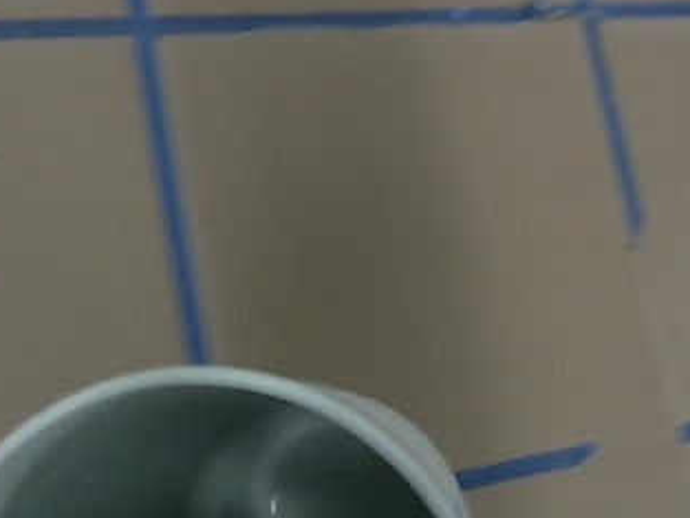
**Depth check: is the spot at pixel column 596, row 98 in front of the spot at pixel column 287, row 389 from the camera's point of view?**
no

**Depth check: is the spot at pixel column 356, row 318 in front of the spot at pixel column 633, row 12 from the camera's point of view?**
yes

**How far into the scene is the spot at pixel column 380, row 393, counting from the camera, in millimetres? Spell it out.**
four hundred eighty-nine millimetres

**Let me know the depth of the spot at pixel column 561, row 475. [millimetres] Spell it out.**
five hundred eight millimetres

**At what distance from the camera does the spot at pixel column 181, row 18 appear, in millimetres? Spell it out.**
four hundred ninety-five millimetres

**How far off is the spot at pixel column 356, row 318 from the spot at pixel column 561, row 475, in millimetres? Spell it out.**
one hundred thirty millimetres

